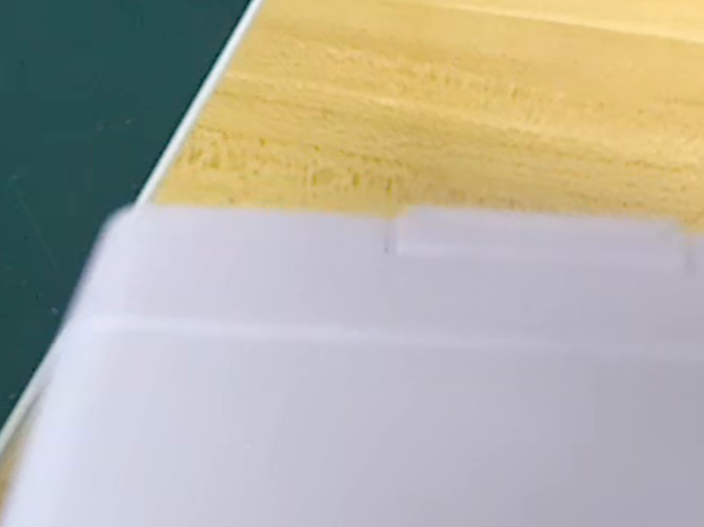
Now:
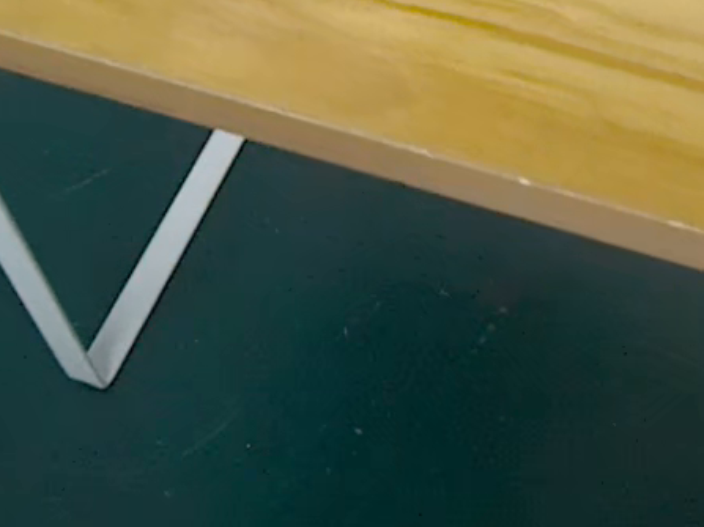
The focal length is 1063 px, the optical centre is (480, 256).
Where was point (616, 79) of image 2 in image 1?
out of view
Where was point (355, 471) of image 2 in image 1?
out of view
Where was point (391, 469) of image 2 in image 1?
out of view
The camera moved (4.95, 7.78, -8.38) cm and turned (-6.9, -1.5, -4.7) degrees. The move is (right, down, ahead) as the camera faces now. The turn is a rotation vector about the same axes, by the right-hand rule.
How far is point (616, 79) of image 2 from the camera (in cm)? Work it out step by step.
Same point in image 1: out of view, so can't triangulate
Estimated depth ≈ 20.4 cm
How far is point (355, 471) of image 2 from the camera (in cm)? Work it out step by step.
Same point in image 1: out of view, so can't triangulate
Estimated depth ≈ 34.6 cm
